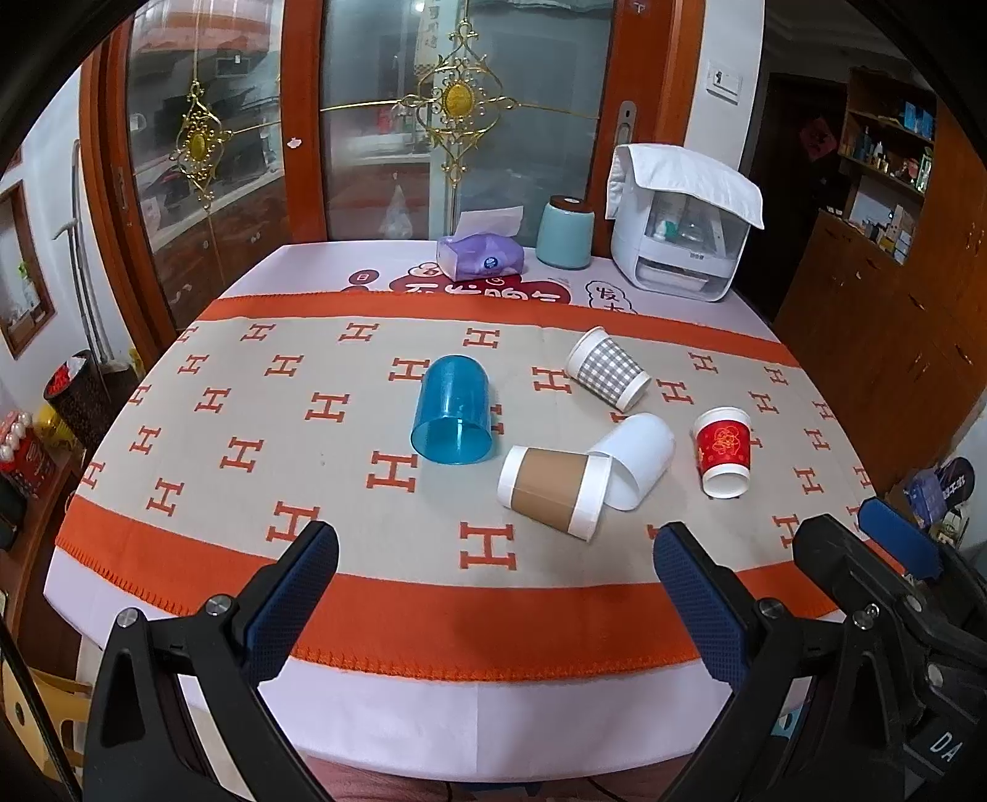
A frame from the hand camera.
narrower than 3.8 centimetres, the blue plastic cup at (453, 409)? (yes/no)
=> no
From the camera's point of view, is the purple tissue pack or the table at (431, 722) farther away?
=> purple tissue pack
Looking at this photo, what's the depth of the brown paper cup at (553, 491)? Answer in cm. Roughly is fine. Just the number.
=> 29
The grey checked cup at (608, 368) length? Answer in cm. Roughly is fine. Just the number.
=> 10
Which sits further from the lens, the white cup at (635, 460) or the teal canister?
=> teal canister
